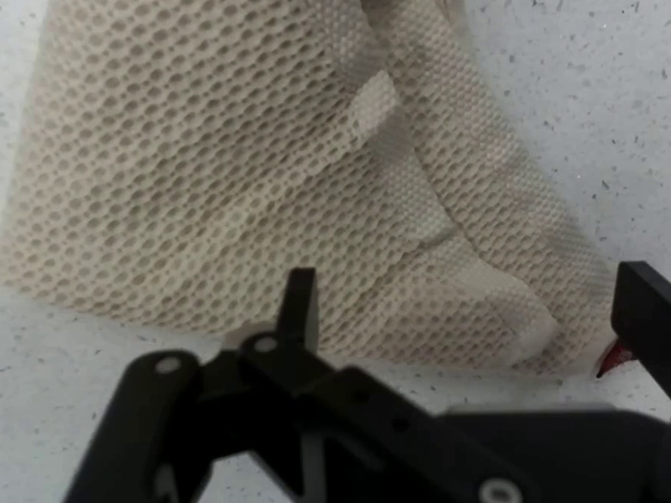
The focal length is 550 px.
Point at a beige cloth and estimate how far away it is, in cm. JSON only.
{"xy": [268, 132], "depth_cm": 18.1}
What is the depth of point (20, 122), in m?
0.17
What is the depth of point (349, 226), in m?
0.20
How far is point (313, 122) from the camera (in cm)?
18.6
